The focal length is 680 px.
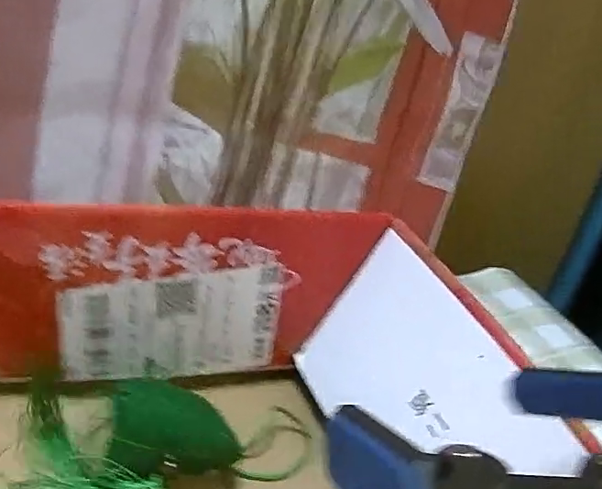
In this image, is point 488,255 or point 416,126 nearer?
point 416,126

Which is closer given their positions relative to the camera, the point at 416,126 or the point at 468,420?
the point at 468,420

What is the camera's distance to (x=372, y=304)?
406mm

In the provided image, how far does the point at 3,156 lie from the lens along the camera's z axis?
1.469ft

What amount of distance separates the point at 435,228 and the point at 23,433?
44.4cm

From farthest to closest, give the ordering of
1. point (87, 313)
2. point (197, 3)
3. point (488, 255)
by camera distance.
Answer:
point (488, 255), point (197, 3), point (87, 313)

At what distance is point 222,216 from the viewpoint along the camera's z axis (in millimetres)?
356

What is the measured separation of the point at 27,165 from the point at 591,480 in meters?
0.446

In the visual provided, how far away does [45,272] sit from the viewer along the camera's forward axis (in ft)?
1.063

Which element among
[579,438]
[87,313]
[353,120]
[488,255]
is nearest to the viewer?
[579,438]

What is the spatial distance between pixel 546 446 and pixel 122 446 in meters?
0.210

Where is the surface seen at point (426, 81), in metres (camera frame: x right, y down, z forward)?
(0.111, -0.136, 0.569)

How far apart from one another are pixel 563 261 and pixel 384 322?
52.0 centimetres

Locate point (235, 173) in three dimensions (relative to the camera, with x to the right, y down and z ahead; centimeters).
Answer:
(-5.1, -5.5, 53.7)

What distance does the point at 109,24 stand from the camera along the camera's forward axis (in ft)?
1.420

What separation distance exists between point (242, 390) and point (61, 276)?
14.3cm

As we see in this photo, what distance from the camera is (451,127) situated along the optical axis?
1.991ft

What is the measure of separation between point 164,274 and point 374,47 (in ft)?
0.910

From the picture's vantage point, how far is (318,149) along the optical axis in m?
0.557

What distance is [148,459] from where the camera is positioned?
0.339 meters

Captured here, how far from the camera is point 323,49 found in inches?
20.11

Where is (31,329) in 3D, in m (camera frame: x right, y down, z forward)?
(-0.139, 0.045, 0.337)

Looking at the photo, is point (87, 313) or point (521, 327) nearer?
point (87, 313)
